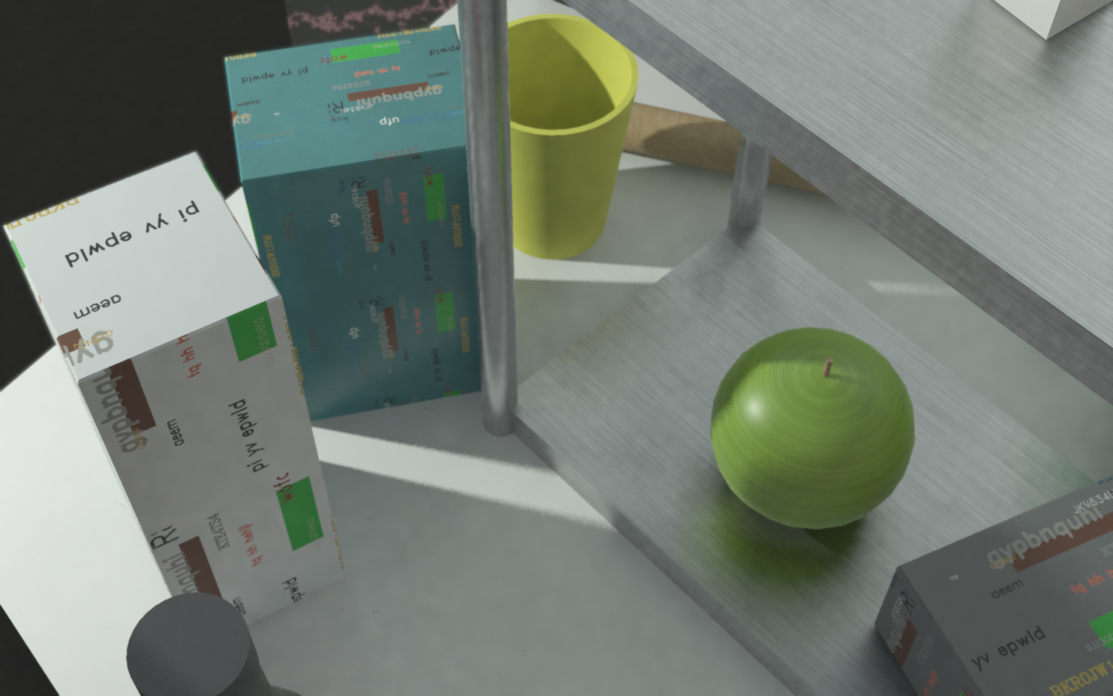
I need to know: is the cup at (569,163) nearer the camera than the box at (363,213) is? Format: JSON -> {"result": false}
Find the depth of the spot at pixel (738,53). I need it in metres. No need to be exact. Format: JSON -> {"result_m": 0.41}
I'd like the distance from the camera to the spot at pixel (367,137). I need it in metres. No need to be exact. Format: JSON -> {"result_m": 0.57}
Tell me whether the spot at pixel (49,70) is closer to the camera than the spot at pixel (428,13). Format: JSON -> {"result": true}
